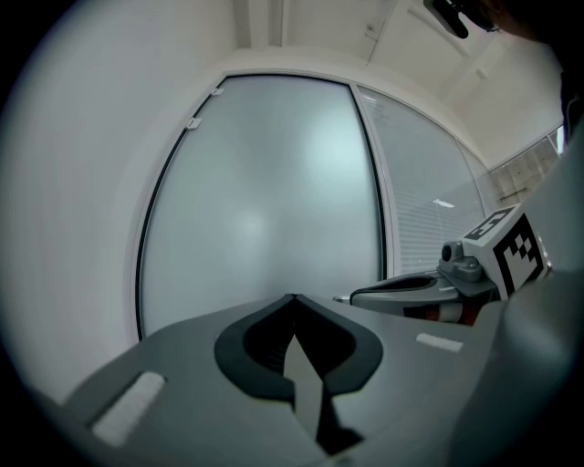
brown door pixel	Not found
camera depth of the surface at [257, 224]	40.7 cm
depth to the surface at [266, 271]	38.4 cm
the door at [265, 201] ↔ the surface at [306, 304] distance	37.4 cm
